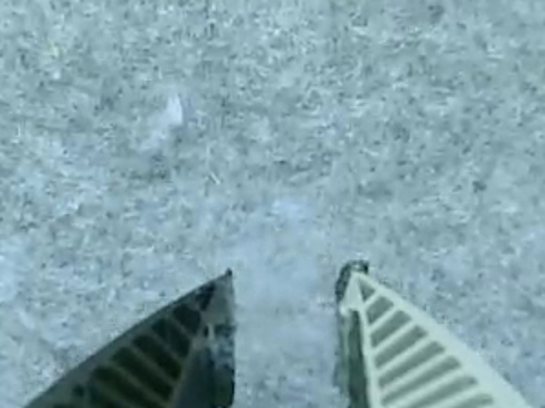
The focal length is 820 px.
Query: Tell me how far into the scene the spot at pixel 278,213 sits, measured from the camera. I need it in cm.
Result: 15.5
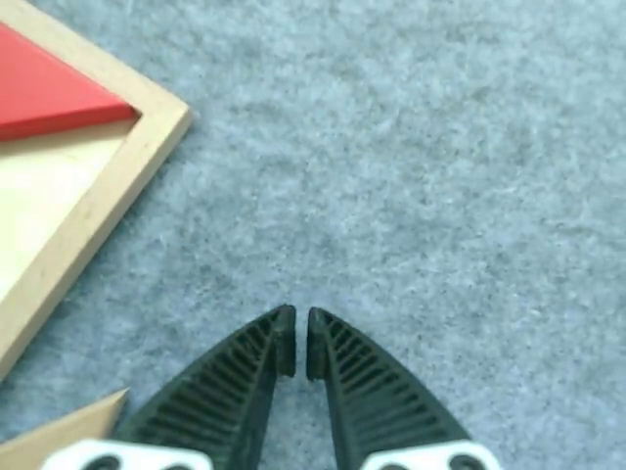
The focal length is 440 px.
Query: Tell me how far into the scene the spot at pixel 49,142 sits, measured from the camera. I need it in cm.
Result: 12.8
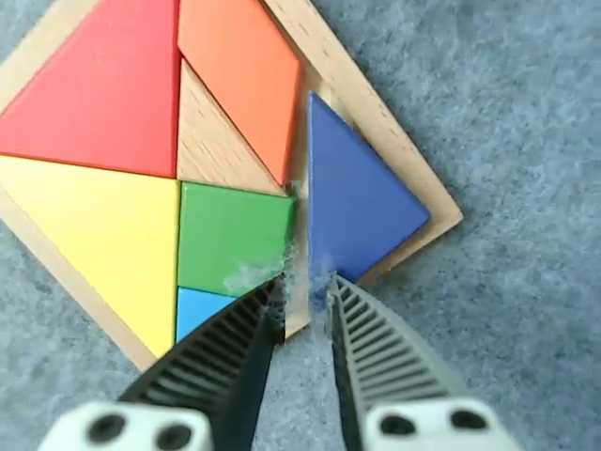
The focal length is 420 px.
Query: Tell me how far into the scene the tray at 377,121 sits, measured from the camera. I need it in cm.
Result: 11.9
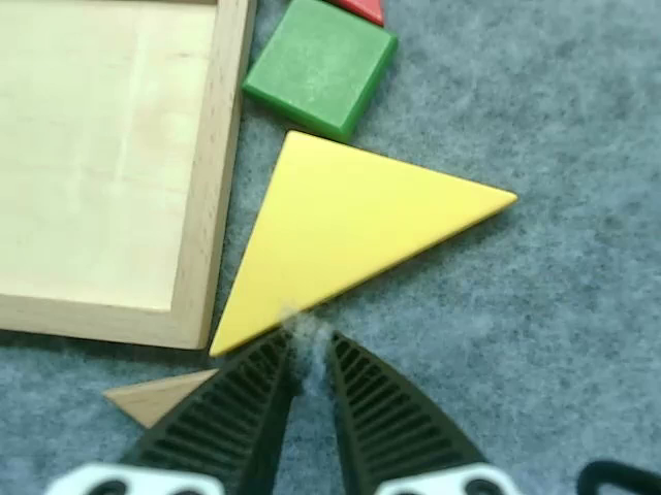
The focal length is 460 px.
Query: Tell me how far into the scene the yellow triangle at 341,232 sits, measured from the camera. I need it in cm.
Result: 13.0
